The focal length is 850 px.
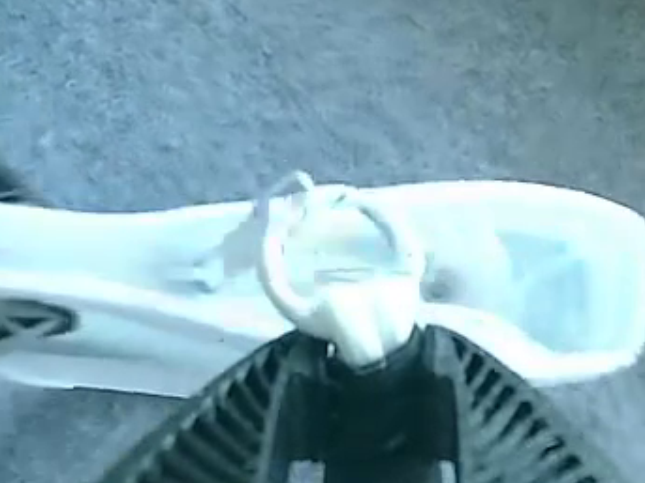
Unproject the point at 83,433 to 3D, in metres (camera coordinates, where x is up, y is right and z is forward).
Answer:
(-0.066, -0.081, 0.311)

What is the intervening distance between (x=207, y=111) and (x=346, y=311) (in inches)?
10.11

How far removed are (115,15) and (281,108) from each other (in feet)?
0.27

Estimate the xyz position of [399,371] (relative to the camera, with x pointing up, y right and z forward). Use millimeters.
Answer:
(-18, 11, 121)

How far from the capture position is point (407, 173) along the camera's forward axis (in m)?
0.37

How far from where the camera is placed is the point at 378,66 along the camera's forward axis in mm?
392

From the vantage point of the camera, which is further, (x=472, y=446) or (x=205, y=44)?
(x=205, y=44)

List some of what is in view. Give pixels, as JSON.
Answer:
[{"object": "white pull cord", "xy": [339, 258]}]

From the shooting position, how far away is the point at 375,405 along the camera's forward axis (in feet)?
0.39

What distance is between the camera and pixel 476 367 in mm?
121

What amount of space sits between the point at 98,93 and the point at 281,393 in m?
0.28

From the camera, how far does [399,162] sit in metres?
0.37

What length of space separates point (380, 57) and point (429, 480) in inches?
11.68

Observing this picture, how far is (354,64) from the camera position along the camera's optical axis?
0.39 meters

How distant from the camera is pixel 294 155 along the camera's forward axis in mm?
365

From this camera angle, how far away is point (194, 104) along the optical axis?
1.202ft

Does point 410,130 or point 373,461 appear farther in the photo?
point 410,130
